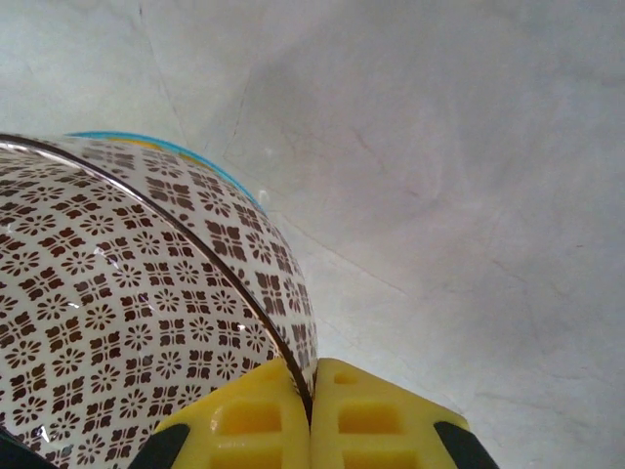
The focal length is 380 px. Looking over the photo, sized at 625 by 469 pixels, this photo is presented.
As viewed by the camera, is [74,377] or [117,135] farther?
[117,135]

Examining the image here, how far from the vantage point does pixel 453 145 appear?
0.622ft

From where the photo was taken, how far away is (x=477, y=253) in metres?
0.214

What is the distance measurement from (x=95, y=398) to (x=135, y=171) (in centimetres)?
10.3

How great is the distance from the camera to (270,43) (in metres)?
0.164

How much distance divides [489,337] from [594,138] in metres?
0.126

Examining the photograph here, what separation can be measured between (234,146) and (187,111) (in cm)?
2.5

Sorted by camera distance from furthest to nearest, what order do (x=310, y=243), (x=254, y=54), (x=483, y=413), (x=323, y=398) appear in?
(x=483, y=413), (x=310, y=243), (x=254, y=54), (x=323, y=398)

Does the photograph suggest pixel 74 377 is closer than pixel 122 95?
Yes

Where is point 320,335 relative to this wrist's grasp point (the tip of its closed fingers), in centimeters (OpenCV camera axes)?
(0.7, 2.2, 12.9)

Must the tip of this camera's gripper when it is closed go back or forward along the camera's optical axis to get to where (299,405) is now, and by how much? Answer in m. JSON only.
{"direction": "back", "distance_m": 0.025}

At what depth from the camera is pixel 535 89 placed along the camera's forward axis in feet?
0.604

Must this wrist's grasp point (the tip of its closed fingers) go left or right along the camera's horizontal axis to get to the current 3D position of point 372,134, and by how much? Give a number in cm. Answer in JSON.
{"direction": "right", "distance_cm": 3.1}

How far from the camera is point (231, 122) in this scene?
17.4cm

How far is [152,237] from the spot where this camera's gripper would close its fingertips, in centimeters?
7.6

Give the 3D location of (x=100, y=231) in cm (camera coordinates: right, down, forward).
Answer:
(-7.0, -0.2, 12.8)

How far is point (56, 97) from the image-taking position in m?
0.162

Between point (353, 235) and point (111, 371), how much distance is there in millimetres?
124

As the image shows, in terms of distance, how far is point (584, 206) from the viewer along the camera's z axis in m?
0.211

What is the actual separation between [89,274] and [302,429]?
4.19 inches

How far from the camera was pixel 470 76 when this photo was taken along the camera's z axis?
0.178 m

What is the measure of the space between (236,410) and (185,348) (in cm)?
7.8

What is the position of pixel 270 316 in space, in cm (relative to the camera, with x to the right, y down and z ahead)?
(-0.7, 1.5, 7.0)

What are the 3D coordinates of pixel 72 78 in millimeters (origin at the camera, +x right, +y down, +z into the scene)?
(-99, -66, 161)

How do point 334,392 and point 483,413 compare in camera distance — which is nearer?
point 334,392

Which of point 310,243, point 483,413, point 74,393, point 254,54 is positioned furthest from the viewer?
point 483,413

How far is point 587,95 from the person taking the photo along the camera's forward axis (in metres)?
0.188
